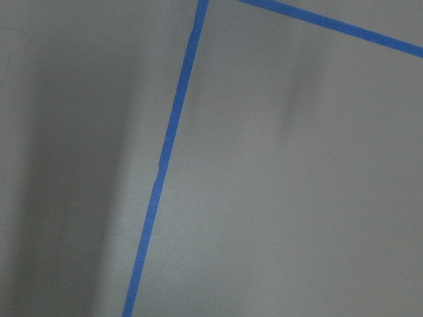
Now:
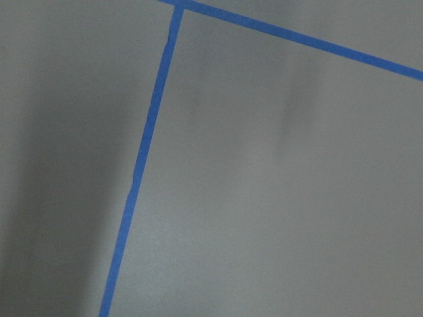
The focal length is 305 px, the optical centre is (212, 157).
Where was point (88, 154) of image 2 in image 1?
[114, 143]
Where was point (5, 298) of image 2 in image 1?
[37, 282]
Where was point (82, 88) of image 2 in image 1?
[107, 76]
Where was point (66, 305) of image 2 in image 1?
[95, 288]
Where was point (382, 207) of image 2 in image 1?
[405, 196]
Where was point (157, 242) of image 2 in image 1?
[183, 229]
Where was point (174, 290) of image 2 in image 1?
[198, 275]
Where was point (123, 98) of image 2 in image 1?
[148, 86]
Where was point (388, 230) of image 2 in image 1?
[410, 218]
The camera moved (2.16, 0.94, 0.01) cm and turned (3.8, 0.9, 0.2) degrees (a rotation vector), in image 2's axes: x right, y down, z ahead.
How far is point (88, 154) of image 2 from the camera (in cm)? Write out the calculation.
Match in image 1: (114, 143)
Lens distortion: small
Corrected for the turn = (114, 143) rotated by (-3.8, -0.9, -0.2) degrees = (109, 164)
Parallax in x = 109 - 88 = 21 px
Pixels from centre = 109 - 212 = -103 px
Depth = (focal length * move right - pixels from centre * move ahead) / parallax = (305 * 2.16 - (-103) * 0.01) / 21 = (658.8 - (-1.03)) / 21 = 659.83 / 21 = 31.4 cm
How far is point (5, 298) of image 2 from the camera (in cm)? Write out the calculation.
Match in image 1: (37, 282)
Lens distortion: small
Corrected for the turn = (37, 282) rotated by (-3.8, -0.9, -0.2) degrees = (26, 308)
Parallax in x = 26 - 5 = 21 px
Pixels from centre = 26 - 212 = -186 px
Depth = (focal length * move right - pixels from centre * move ahead) / parallax = (305 * 2.16 - (-186) * 0.01) / 21 = (658.8 - (-1.86)) / 21 = 660.66 / 21 = 31.5 cm
